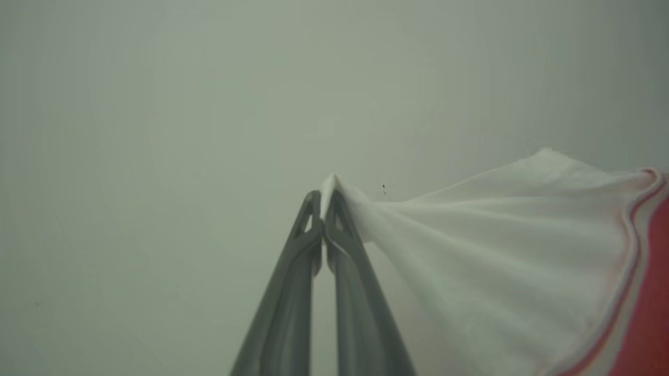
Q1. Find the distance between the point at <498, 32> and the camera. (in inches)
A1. 16 inches

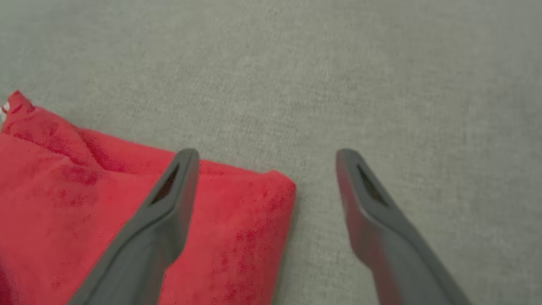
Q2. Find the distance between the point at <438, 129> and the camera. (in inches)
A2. 9 inches

